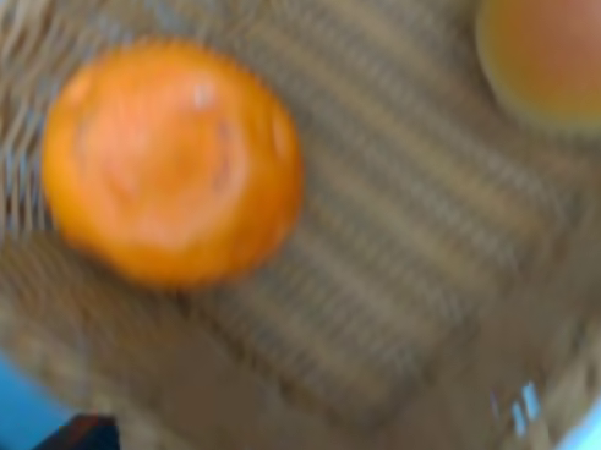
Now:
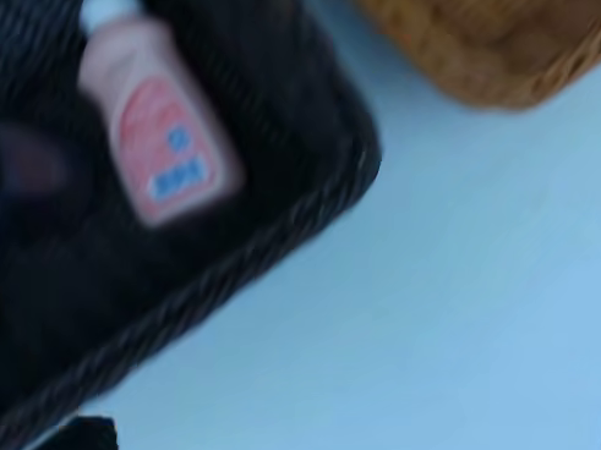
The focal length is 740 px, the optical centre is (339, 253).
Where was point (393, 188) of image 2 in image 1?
out of view
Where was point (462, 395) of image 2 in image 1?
out of view
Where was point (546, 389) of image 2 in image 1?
out of view
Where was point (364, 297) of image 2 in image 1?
out of view
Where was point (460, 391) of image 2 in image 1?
out of view
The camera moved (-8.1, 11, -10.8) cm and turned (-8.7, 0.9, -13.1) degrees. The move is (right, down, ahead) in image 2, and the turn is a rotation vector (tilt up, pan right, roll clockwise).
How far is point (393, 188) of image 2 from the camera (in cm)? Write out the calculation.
Same point in image 1: out of view, so can't triangulate
Estimated depth ≈ 35.9 cm
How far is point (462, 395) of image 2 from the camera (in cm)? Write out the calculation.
Same point in image 1: out of view, so can't triangulate
Estimated depth ≈ 35.9 cm
